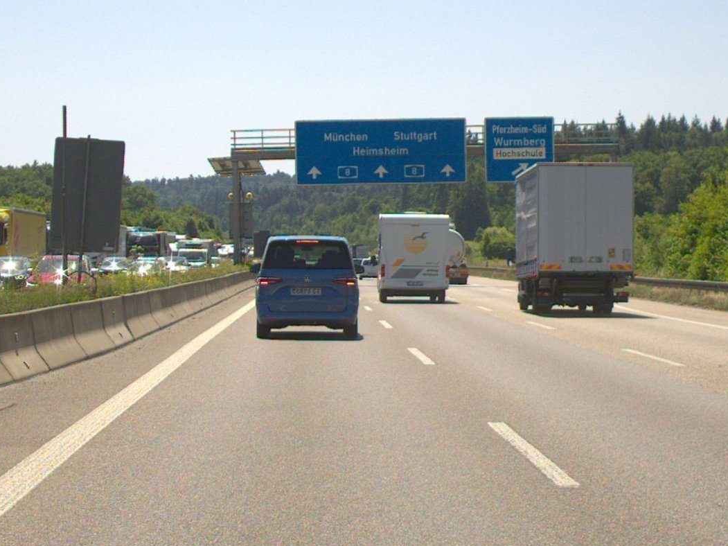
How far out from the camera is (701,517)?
1415 centimetres

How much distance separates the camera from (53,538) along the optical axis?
12.8 metres

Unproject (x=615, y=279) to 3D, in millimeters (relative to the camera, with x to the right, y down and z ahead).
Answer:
(6496, 173, 61459)

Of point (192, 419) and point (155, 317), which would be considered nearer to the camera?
point (192, 419)

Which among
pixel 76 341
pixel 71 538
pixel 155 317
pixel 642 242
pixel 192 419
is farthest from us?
pixel 642 242

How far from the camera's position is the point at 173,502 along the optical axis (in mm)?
14822

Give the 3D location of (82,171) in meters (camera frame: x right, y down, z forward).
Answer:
(-5.07, -1.82, 42.66)

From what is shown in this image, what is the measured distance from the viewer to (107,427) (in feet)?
67.8

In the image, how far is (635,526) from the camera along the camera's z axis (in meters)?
13.6

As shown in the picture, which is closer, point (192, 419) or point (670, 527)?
point (670, 527)

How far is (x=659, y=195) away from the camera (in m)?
61.3

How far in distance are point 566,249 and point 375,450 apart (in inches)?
1681

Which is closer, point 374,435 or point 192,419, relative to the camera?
point 374,435

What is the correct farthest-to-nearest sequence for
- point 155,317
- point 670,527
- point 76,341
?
point 155,317, point 76,341, point 670,527

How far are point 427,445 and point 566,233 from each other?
139 ft

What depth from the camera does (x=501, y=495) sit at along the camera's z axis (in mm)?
15397

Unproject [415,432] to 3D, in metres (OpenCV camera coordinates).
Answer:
(0.45, 1.38, 20.66)

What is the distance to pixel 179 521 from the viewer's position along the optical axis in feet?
45.1

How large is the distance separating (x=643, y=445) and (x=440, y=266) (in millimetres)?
58893

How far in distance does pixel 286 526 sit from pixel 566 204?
48196 mm

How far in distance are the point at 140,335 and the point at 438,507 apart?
82.0 ft

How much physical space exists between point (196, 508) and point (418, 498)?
1.60m

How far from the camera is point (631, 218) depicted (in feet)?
201
